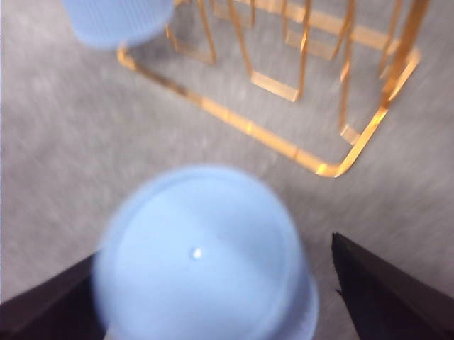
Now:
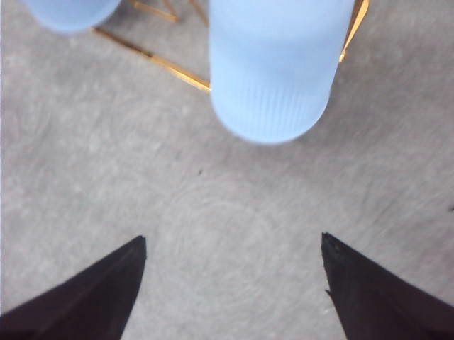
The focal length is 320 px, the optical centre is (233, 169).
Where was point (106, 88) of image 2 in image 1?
[125, 117]
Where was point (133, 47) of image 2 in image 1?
[166, 83]
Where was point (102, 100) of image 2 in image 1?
[117, 127]
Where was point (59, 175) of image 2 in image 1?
[41, 199]
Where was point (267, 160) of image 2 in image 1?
[297, 208]
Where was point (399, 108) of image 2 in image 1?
out of view
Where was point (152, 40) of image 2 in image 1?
[185, 79]
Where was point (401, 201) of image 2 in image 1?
out of view
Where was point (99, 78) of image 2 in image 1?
[121, 107]
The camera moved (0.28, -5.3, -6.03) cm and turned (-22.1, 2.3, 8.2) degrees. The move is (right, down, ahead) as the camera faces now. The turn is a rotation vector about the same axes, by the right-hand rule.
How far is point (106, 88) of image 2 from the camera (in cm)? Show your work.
Match in image 1: (125, 117)
Lens distortion: small
Corrected for the turn = (125, 117) rotated by (22.1, -2.3, -8.2) degrees = (76, -6)
Shift in y = -6 − 88 = -94 px
Pixels from centre = -6 − 169 = -175 px
Depth = (focal length × move down − pixels from centre × move ahead) ÷ shift = (320 × (-5.3) − (-175) × (-6.03)) ÷ (-94) = (-1696 − 1055.25) ÷ (-94) = -2751.25 ÷ (-94) = 29.3 cm
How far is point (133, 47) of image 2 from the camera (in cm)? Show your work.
Match in image 1: (166, 83)
Lens distortion: small
Corrected for the turn = (166, 83) rotated by (22.1, -2.3, -8.2) degrees = (113, -60)
Shift in y = -60 − 47 = -107 px
Pixels from centre = -60 − 169 = -229 px
Depth = (focal length × move down − pixels from centre × move ahead) ÷ shift = (320 × (-5.3) − (-229) × (-6.03)) ÷ (-107) = (-1696 − 1380.87) ÷ (-107) = -3076.87 ÷ (-107) = 28.8 cm
